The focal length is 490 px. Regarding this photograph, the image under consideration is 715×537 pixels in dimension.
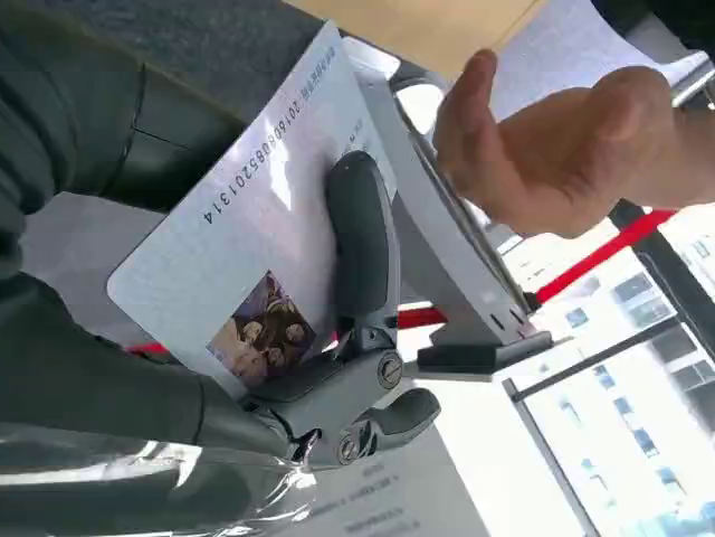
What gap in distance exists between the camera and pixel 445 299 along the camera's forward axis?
1.222 m

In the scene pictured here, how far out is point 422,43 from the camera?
479mm

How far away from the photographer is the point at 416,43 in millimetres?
476

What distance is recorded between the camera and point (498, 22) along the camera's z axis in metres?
0.498

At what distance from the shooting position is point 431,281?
1.254 m

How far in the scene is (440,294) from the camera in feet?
4.035
